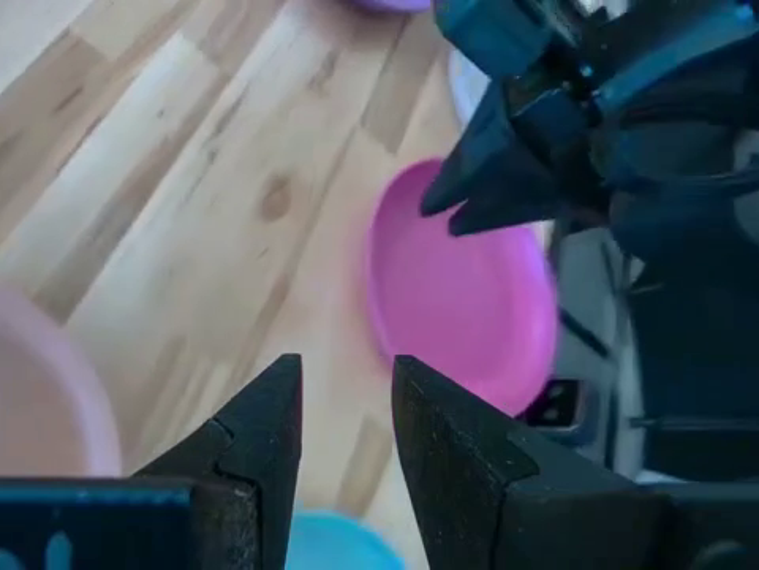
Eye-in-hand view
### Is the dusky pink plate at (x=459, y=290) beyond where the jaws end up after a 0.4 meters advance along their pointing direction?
No

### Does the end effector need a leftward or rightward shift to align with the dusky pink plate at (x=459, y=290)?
Right

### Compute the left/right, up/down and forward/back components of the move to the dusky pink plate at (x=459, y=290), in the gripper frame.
0.109 meters to the right, 0.083 meters down, 0.284 meters forward

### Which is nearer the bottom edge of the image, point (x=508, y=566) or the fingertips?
Point (x=508, y=566)

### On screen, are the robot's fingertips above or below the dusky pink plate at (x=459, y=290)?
Below

